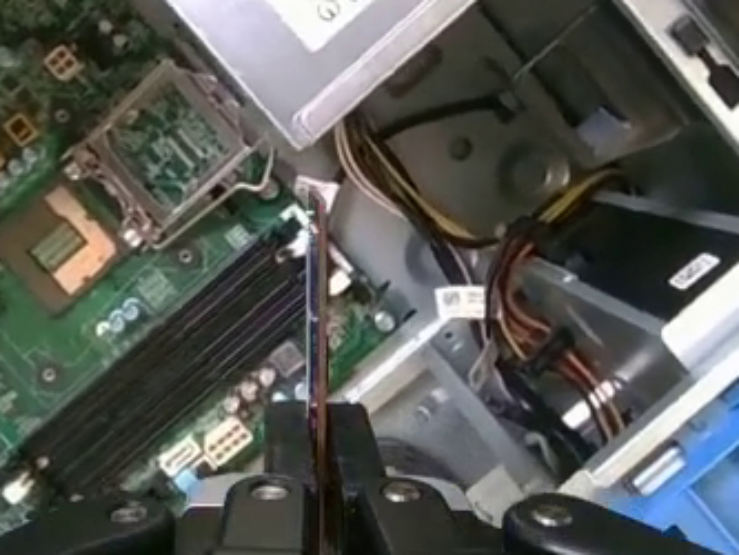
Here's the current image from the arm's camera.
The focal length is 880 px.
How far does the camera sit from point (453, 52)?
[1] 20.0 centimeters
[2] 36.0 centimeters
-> 2
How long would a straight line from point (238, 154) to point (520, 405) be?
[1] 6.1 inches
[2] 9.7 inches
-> 1
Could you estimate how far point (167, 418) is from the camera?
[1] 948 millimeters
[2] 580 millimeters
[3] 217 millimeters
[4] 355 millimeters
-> 4
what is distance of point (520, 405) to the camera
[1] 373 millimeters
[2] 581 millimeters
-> 1
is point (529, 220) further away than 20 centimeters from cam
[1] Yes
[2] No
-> 1
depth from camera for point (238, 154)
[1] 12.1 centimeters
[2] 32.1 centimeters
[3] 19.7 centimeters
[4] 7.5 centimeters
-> 2
